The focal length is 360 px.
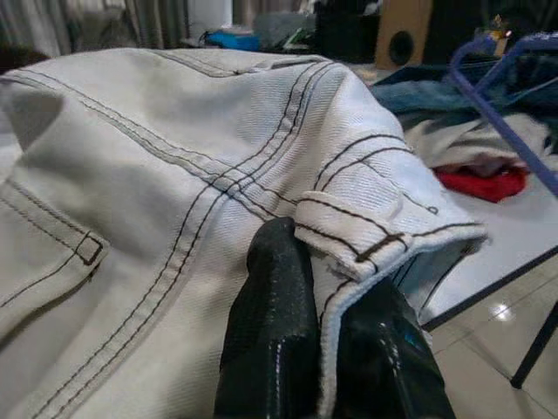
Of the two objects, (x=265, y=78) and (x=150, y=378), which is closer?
(x=150, y=378)

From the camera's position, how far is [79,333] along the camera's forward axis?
10.0cm

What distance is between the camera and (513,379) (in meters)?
0.93

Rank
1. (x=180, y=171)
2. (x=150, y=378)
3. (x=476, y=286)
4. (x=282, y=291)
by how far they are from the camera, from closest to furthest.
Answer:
(x=282, y=291) < (x=150, y=378) < (x=180, y=171) < (x=476, y=286)

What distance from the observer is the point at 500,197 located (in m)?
0.42

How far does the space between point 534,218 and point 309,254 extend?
1.418 feet

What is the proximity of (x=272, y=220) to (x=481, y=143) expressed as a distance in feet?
1.48

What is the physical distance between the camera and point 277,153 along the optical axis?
11.7 cm

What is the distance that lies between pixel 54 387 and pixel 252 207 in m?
0.07

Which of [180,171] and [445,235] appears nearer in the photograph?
[445,235]

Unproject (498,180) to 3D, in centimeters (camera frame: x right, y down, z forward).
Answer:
(28.0, -3.6, 44.6)

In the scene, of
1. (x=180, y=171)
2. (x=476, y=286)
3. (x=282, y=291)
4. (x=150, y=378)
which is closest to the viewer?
(x=282, y=291)

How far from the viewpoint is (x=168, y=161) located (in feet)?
0.39

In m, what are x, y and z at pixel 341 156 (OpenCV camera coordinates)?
(0.016, -0.013, 0.089)

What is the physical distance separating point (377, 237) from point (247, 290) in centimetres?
2.6

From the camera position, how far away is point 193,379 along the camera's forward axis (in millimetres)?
81

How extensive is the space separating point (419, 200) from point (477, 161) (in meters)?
0.44

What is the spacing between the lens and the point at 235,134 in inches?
4.93

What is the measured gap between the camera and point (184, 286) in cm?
9.9

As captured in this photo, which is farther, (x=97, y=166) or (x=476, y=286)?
(x=476, y=286)

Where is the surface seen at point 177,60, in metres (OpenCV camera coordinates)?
(-0.045, -0.066, 0.157)

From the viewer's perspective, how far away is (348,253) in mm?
62

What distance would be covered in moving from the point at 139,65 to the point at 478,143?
424mm
